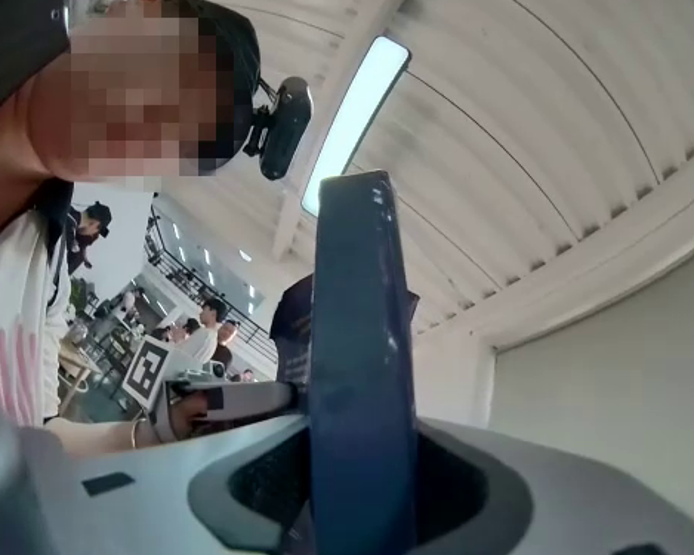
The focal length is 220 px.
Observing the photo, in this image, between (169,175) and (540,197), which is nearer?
(540,197)

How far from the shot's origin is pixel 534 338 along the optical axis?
1.279 metres

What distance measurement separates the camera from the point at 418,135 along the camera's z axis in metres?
1.260

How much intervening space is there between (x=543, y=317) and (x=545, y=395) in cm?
55.9

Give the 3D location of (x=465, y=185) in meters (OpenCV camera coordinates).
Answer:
(0.750, -0.610, 1.305)

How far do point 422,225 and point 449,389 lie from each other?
1.281 meters

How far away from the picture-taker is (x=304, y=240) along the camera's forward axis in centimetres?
228.9

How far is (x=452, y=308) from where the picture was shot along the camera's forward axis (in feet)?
6.373

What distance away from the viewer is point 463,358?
160.0 centimetres

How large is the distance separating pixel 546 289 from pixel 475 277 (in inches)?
21.77

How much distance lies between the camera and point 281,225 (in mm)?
2017

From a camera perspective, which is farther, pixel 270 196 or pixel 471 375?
pixel 270 196

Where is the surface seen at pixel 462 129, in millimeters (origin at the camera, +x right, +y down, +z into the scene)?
(655, -888, 1116)

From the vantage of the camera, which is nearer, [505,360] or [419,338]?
[505,360]

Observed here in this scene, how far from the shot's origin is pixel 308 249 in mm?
2343

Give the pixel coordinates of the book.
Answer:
(355, 419)

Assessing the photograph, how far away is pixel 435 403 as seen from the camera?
1.503 metres

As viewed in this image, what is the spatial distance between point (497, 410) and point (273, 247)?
8.371 ft
